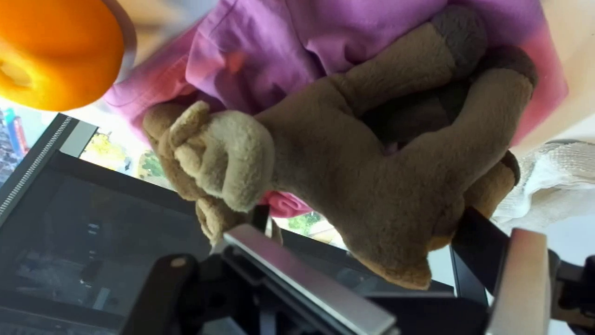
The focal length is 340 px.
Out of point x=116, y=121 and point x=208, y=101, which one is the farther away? Point x=116, y=121.
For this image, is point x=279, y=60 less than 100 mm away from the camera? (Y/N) N.
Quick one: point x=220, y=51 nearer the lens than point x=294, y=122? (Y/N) N.
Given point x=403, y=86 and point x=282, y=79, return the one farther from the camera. Point x=282, y=79.
